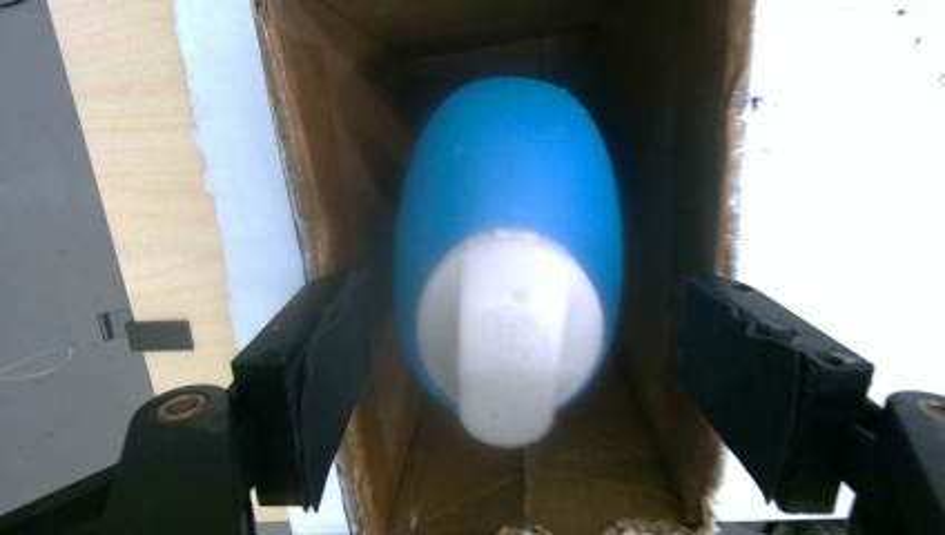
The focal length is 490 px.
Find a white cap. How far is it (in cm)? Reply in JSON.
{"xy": [509, 315], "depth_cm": 7.5}
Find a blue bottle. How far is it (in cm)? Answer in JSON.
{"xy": [498, 150], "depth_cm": 8.2}
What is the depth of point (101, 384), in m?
1.075
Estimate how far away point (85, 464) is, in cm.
113.3
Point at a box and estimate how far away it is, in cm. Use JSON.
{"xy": [368, 61], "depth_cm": 16.6}
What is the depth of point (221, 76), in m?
0.269
